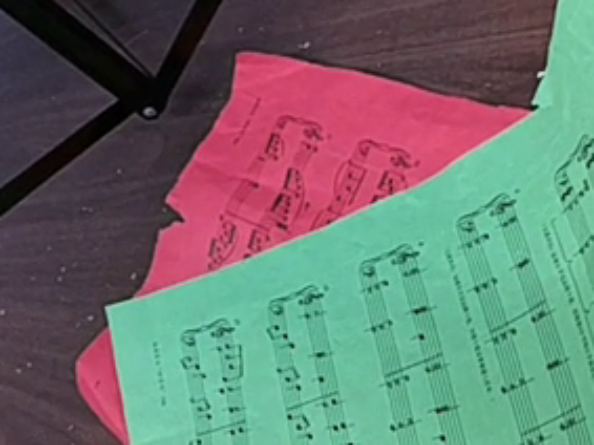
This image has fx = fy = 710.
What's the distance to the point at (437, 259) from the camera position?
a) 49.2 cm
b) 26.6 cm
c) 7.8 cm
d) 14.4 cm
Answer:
b
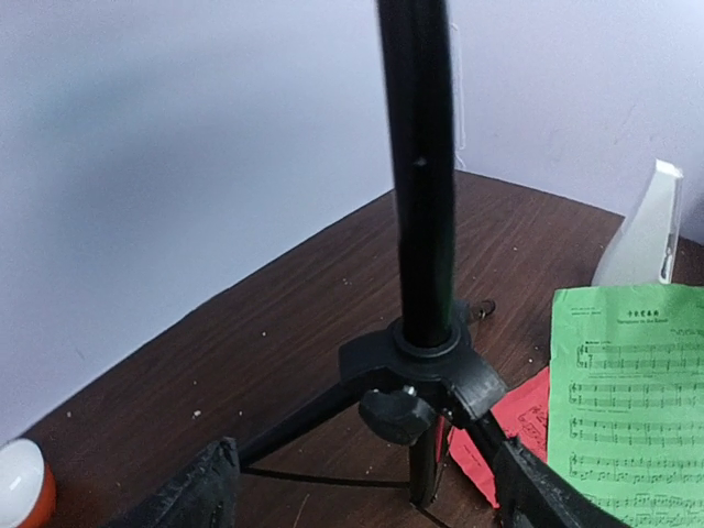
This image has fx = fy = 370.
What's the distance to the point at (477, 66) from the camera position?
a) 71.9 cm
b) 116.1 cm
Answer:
a
